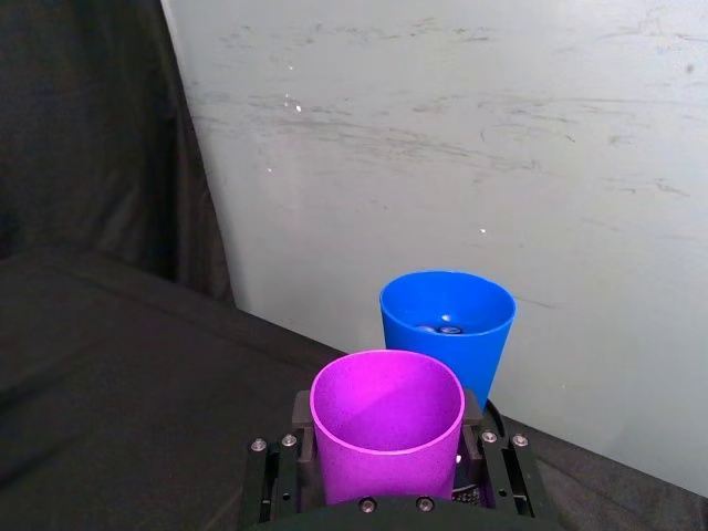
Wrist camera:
The purple cup at pixel (386, 426) is at a depth of 16.9 centimetres.
Of the blue cup at pixel (448, 314) and point (177, 324), the more distant from the viewpoint is point (177, 324).
The camera sees point (397, 299) at a depth of 22.8 centimetres.
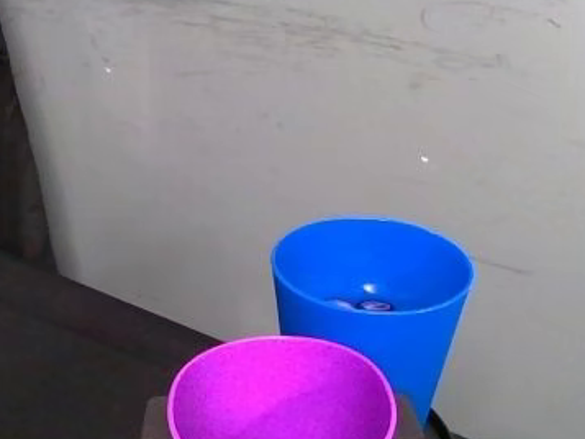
Point (120, 359) is at a depth of 42.7 centimetres.
Of point (303, 51) and point (541, 58), the more distant from the viewpoint is point (303, 51).
The camera sees point (217, 297) at a depth of 85.3 centimetres.
